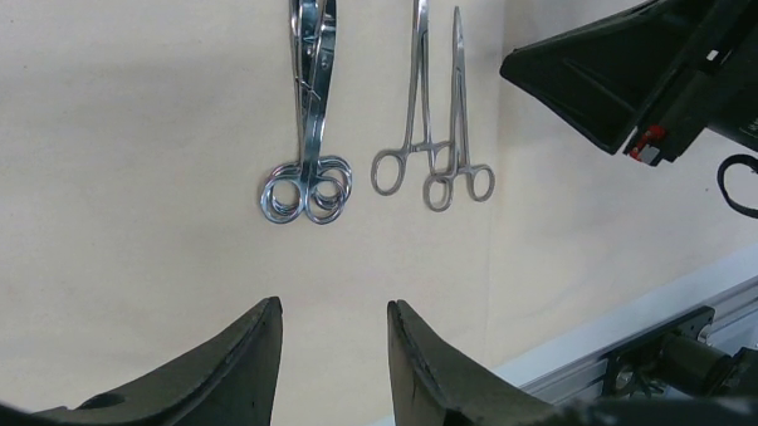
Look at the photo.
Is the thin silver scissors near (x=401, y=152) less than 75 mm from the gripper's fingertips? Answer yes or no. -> No
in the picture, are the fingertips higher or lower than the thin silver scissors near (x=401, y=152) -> Lower
